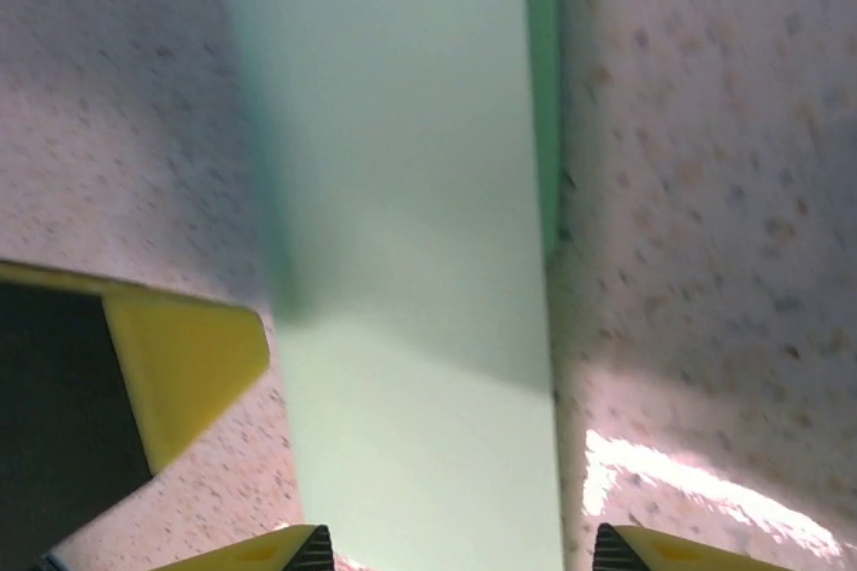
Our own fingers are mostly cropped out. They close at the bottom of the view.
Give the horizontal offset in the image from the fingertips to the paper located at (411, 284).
Left: 13 mm
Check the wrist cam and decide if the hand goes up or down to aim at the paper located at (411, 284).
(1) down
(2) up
2
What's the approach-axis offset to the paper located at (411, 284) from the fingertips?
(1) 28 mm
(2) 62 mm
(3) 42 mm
2
